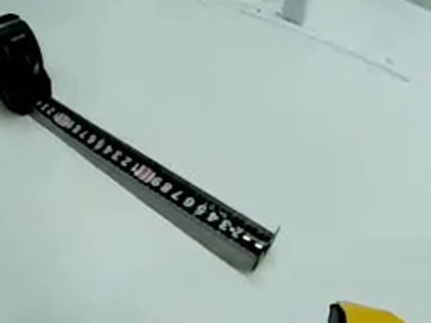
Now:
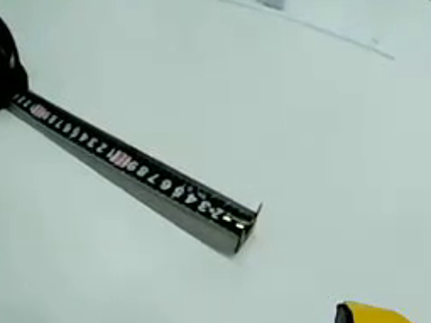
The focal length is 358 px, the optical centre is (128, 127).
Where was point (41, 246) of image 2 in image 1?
[64, 256]
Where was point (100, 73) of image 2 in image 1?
[122, 83]
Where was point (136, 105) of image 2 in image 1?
[157, 118]
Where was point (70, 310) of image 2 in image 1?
[92, 321]
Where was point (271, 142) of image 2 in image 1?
[288, 162]
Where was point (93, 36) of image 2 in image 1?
[115, 43]
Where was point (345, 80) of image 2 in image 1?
[360, 101]
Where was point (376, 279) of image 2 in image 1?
[380, 301]
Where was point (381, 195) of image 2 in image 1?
[390, 218]
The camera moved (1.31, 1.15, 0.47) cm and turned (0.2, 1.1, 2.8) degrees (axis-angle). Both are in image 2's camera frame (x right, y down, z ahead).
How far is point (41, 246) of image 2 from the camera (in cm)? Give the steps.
In image 1: (64, 256)
Lens distortion: too large to triangulate
Depth by eye ~ 20.8 cm
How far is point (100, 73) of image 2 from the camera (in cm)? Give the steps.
In image 1: (122, 83)
Lens distortion: small
Without the rotation = (122, 83) rotated by (-0.2, -1.1, -2.8) degrees = (113, 85)
Disparity in x = 113 - 100 = 13 px
Pixels from centre = 113 - 128 = -15 px
Depth = (focal length * move right - pixels from centre * move ahead) / disparity = (358 * 1.31 - (-15) * 0.47) / 13 = (468.98 - (-7.05)) / 13 = 476.03 / 13 = 36.6 cm
